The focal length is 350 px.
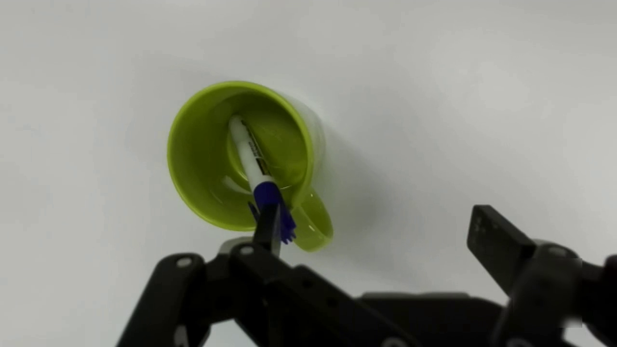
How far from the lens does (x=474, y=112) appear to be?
10.59 inches

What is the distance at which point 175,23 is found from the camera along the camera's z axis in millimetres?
284

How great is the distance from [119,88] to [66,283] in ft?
0.642

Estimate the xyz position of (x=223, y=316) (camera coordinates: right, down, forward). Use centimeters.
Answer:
(-2.8, 4.6, 11.6)

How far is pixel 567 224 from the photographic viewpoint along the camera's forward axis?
276 millimetres

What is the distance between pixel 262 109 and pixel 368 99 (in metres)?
0.084

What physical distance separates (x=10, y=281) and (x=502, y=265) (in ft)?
1.409

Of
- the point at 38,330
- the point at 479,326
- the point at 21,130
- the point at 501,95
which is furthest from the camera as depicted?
the point at 38,330

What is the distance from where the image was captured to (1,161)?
12.82 inches

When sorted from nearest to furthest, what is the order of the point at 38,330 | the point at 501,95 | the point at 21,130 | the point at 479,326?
the point at 479,326, the point at 501,95, the point at 21,130, the point at 38,330

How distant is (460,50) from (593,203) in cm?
15.5

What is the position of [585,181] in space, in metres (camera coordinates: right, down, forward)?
(0.208, 0.005, 0.268)

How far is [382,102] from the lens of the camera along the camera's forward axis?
27.6 cm

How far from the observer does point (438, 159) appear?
0.278 metres

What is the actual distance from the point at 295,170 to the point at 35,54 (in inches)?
9.65

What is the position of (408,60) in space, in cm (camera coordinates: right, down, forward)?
(7.4, -8.7, 26.8)

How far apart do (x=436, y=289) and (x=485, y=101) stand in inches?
6.17

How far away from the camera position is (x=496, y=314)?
0.089 meters

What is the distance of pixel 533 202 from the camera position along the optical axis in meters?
0.276

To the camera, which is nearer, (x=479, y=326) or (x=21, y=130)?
(x=479, y=326)

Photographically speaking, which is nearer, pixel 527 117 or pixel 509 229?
pixel 509 229

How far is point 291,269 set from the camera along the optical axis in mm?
99

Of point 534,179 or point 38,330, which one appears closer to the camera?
point 534,179
